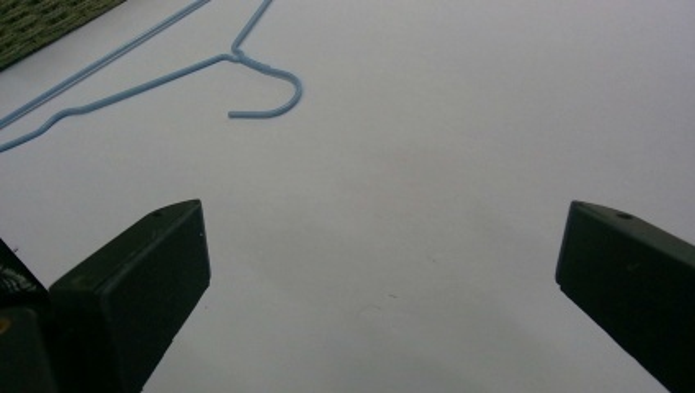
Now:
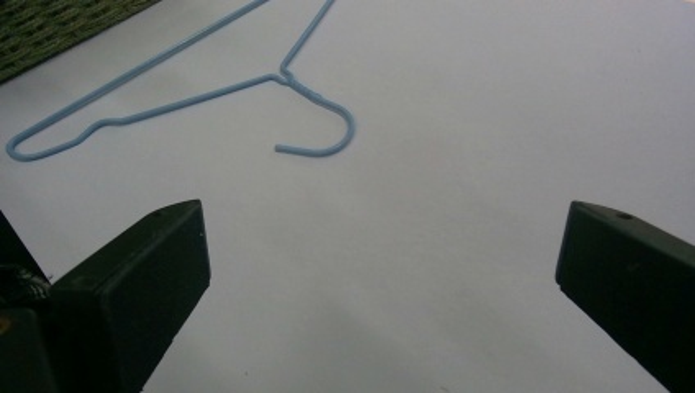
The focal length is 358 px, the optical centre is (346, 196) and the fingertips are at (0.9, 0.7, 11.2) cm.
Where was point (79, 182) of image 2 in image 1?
[43, 166]
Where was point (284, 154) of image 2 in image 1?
[236, 120]
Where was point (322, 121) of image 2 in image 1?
[271, 89]
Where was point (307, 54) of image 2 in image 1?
[256, 35]
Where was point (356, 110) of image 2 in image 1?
[303, 76]
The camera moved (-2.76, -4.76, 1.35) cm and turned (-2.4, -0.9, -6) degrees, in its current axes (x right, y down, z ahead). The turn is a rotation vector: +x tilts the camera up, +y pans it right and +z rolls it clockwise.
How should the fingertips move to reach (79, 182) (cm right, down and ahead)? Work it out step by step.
Same point in image 1: (43, 166)
Lens distortion: small
With the camera's turn undone = (43, 166) rotated by (2.4, 0.9, 6) degrees = (56, 120)
Parallax in y = 120 - 182 = -62 px
Pixels from centre = 120 - 196 = -76 px
Depth = (focal length * move down - pixels from centre * move ahead) / parallax = (358 * (-4.76) - (-76) * 1.35) / (-62) = (-1704.08 - (-102.6)) / (-62) = -1601.48 / (-62) = 25.8 cm
Right of the camera: about -19.5 cm
Down from the camera: about -1.0 cm
Offset = (right, down, depth) - fingertips = (-19.5, -1.0, 25.8) - (0.9, 0.7, 11.2) = (-20.4, -1.7, 14.6) cm
If I closed now, would that point be between the fingertips? no
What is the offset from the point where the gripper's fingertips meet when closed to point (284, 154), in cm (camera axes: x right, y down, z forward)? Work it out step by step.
Same point in image 1: (236, 120)
Lens distortion: small
With the camera's turn undone = (236, 120) rotated by (2.4, 0.9, 6) degrees = (250, 94)
Parallax in y = 94 - 154 = -60 px
Pixels from centre = 94 - 196 = -102 px
Depth = (focal length * move down - pixels from centre * move ahead) / parallax = (358 * (-4.76) - (-102) * 1.35) / (-60) = (-1704.08 - (-137.7)) / (-60) = -1566.38 / (-60) = 26.1 cm
Right of the camera = (x - centre x) * depth / focal length = (284 - 346) * 26.1 / 358 = -4.5 cm
Down from the camera = (y - centre y) * depth / focal length = (154 - 196) * 26.1 / 358 = -3.1 cm
Offset = (right, down, depth) - fingertips = (-4.5, -3.1, 26.1) - (0.9, 0.7, 11.2) = (-5.4, -3.8, 14.9) cm
If I closed now, would that point be between the fingertips? no
